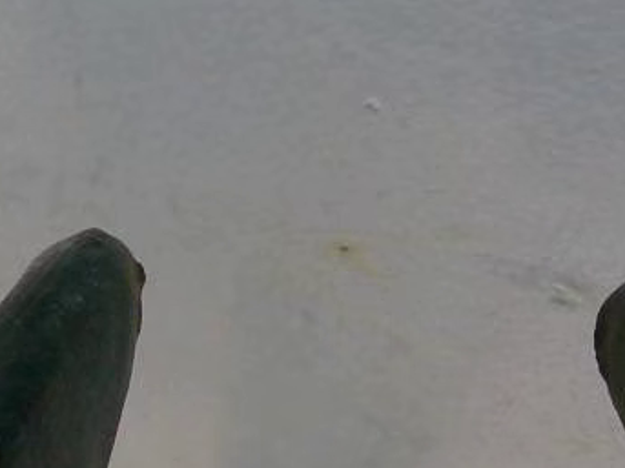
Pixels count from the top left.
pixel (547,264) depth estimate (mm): 244
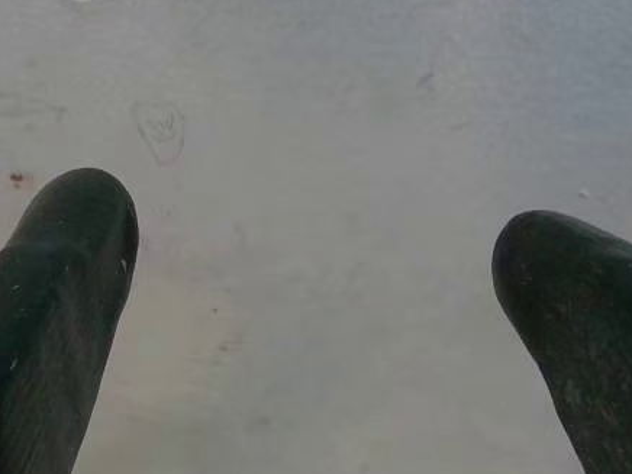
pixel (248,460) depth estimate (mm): 523
